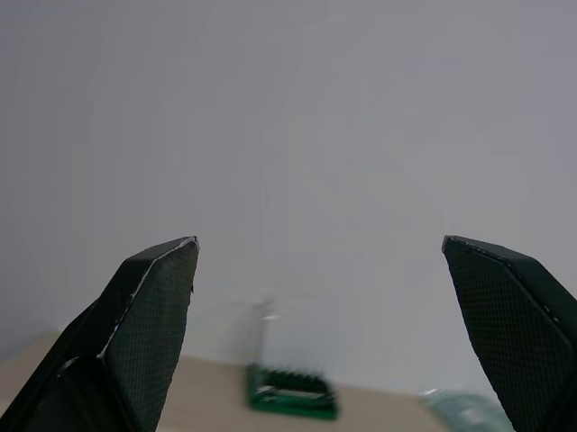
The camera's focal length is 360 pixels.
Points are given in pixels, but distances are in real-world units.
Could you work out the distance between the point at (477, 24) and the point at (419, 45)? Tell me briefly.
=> ~12.5 cm
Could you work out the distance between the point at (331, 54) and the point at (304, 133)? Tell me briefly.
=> ~16.4 cm
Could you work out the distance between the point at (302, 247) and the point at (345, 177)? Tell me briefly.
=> ~16.7 cm
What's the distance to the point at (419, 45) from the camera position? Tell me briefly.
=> Estimated at 72.0 cm.
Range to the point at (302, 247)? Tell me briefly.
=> Around 73.2 cm.
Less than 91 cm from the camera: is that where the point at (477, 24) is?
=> Yes.
